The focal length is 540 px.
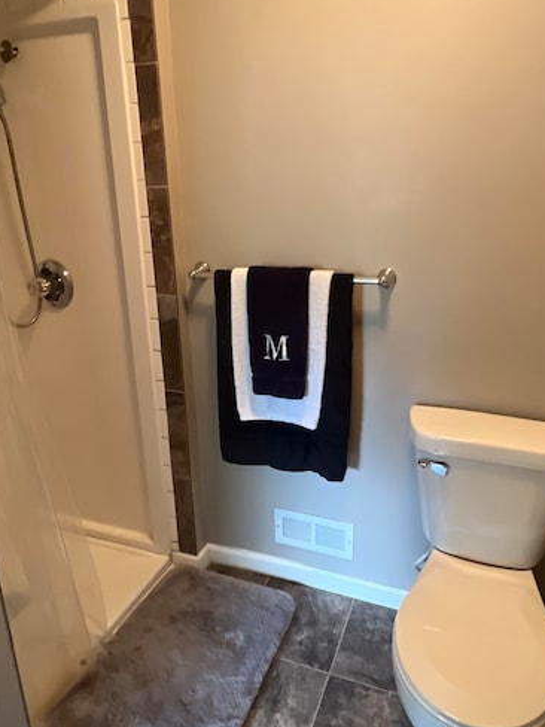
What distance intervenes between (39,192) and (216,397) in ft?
2.91

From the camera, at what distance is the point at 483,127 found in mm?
1282

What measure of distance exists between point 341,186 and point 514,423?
786 millimetres

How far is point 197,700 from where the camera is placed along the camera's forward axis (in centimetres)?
151

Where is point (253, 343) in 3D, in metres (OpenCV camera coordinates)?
(-0.05, -0.06, 1.58)

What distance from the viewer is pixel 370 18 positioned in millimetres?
1300

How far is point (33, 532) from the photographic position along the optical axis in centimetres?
136

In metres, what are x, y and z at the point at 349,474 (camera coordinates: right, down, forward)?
(0.25, 0.35, 1.73)

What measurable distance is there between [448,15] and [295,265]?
722 millimetres

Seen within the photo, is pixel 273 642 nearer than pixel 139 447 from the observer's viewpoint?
Yes

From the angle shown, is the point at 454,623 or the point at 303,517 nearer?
the point at 454,623

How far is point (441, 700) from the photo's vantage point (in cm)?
105

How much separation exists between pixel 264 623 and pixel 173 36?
5.86 ft

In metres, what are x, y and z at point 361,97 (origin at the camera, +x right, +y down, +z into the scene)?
(0.23, -0.69, 1.36)

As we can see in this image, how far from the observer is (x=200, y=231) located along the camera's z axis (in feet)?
5.45

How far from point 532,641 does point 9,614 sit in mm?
1193

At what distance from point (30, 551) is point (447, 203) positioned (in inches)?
53.4

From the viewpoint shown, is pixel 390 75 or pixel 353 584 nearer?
pixel 390 75

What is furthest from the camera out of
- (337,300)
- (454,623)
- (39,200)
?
(39,200)

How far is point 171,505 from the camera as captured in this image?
78.7 inches

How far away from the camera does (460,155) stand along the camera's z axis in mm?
1319

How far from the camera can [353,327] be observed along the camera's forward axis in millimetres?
1554

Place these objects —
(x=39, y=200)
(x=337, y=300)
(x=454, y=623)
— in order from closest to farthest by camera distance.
(x=454, y=623), (x=337, y=300), (x=39, y=200)
